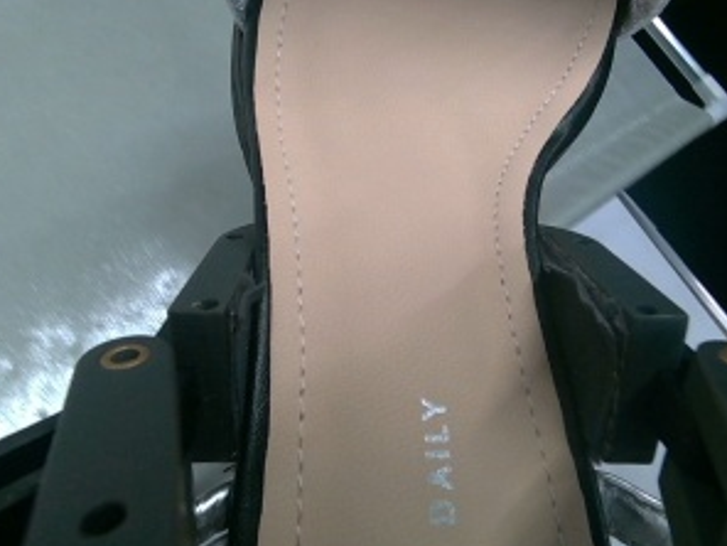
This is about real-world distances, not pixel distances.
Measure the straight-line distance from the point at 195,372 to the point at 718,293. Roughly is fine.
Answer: Looks like 25 inches.
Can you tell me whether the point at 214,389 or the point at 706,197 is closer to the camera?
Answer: I'd say the point at 214,389.
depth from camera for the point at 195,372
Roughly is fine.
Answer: I'd say 3 inches.
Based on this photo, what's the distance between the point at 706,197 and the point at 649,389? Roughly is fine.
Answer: Estimated: 26 inches.
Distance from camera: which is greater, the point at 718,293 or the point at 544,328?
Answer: The more distant is the point at 718,293.
